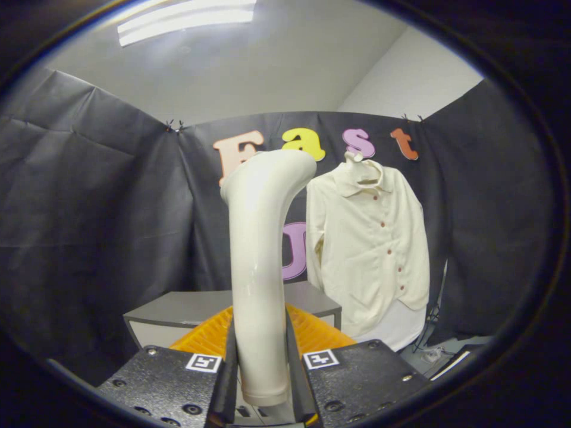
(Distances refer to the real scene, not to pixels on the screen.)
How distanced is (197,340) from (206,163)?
3.257ft

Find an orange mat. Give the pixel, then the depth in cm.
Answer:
(320, 333), 9.2 cm

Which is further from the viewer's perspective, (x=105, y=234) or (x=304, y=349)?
(x=105, y=234)

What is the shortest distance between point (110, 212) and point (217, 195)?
51.6 centimetres

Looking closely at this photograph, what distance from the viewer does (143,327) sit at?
27.2 cm

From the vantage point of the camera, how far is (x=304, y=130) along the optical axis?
1.014 meters

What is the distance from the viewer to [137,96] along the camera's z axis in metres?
1.376

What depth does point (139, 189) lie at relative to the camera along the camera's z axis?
0.600 meters

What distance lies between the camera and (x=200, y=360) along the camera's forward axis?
0.179ft

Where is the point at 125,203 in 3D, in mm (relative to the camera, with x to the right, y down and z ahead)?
(-563, -53, 520)

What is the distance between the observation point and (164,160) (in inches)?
30.91

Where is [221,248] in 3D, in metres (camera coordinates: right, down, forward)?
(-0.293, 0.181, 0.851)

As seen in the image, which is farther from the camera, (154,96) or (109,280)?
(154,96)

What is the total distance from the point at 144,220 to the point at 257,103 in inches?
96.09

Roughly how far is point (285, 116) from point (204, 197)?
72.0cm

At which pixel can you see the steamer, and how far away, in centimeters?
(258, 262), 11.6 centimeters

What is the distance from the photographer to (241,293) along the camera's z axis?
0.355 ft

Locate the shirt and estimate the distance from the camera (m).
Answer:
(371,250), 0.537 m

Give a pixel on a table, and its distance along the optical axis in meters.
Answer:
[175, 308], 0.382 meters

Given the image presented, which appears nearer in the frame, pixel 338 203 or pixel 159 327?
pixel 159 327

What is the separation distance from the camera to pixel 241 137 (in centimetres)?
95.1
